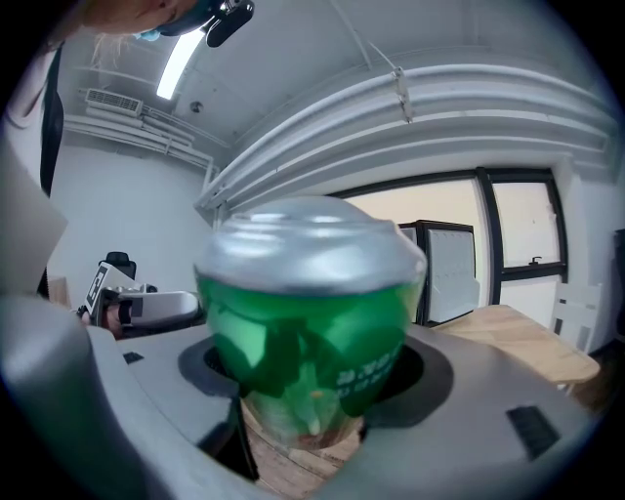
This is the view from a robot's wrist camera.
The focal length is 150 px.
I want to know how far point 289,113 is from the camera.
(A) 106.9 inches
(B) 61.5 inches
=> (B)
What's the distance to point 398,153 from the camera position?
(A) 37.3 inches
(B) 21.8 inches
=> (A)
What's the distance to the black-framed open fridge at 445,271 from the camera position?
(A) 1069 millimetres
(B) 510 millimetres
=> (B)
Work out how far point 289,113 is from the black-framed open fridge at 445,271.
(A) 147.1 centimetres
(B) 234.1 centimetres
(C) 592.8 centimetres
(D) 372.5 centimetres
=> (B)
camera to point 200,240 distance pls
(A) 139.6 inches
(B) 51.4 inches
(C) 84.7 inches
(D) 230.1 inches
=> (C)
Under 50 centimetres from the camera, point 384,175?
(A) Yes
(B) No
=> (B)
